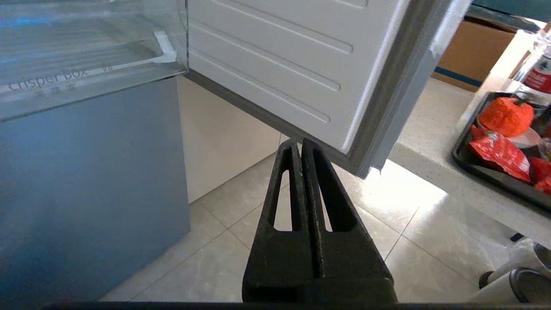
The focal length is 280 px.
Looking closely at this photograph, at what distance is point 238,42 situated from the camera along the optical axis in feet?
1.435

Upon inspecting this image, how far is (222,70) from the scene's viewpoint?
0.497m

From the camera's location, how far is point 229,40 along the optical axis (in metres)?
0.449

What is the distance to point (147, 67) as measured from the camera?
0.487m

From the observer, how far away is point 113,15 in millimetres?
413

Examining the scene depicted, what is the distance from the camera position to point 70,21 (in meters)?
0.377

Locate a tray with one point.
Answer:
[486,170]
